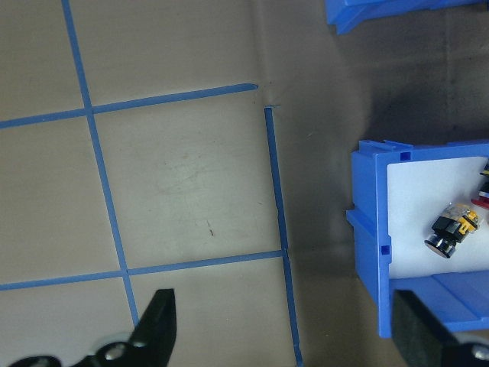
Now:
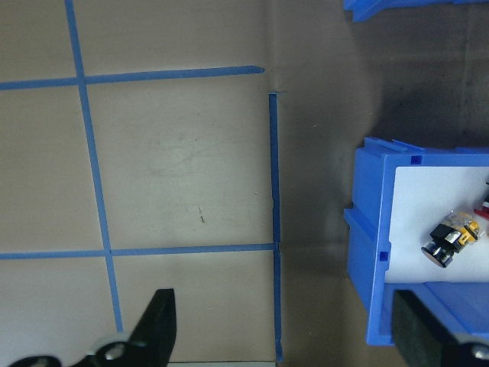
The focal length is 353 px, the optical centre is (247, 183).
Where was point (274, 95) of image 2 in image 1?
[269, 109]
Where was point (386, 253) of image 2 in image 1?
[387, 247]
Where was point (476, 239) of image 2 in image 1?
[476, 228]
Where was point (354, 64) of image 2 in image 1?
[341, 73]
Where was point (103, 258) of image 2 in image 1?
[120, 278]
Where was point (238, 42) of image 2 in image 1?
[231, 63]
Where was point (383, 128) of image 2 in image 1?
[375, 130]
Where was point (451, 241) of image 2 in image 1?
[452, 231]
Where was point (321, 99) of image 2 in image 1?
[314, 109]
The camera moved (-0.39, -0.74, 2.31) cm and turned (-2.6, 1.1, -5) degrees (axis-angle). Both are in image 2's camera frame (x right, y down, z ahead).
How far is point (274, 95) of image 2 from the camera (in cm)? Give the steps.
Match in image 1: (269, 109)
Lens distortion: small
Without the rotation = (269, 109) rotated by (2.6, -1.1, 5) degrees = (270, 94)
Parallax in x = 270 − 274 = -4 px, too small to triangulate
Estimated depth ≈ 44.5 cm
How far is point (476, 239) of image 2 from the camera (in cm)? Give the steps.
Match in image 1: (476, 228)
Lens distortion: small
Without the rotation = (476, 228) rotated by (2.6, -1.1, 5) degrees = (461, 230)
Parallax in x = 461 − 476 = -15 px
Pixels from centre = 461 − 247 = 214 px
Depth = (focal length × move right − pixels from centre × move ahead) / parallax = (353 × (-0.39) − 214 × 2.31) / (-15) = (-137.67 − 494.34) / (-15) = -632.01 / (-15) = 42.1 cm
